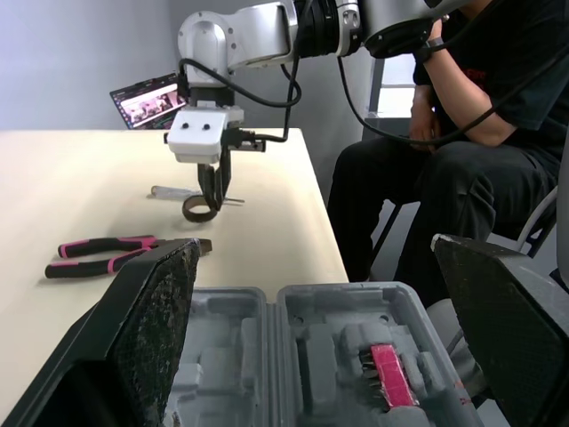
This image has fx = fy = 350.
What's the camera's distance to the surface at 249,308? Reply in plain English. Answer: Looks like 28.0 cm.
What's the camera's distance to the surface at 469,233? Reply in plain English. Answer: Looks like 70.2 cm.
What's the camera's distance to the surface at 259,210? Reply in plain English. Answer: Looks like 42.3 cm.
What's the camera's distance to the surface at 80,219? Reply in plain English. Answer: Looks like 40.0 cm.
